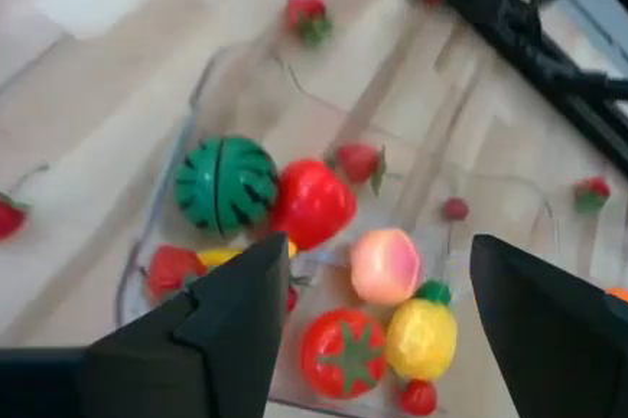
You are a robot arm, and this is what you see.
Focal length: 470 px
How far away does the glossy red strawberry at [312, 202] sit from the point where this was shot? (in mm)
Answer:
about 294 mm
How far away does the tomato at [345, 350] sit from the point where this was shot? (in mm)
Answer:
about 274 mm
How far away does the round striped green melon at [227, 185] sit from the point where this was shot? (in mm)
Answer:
about 263 mm
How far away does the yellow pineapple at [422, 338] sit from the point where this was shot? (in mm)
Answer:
about 311 mm
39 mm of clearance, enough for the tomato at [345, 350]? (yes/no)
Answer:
no
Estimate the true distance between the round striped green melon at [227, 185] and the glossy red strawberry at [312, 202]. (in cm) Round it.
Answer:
about 6 cm
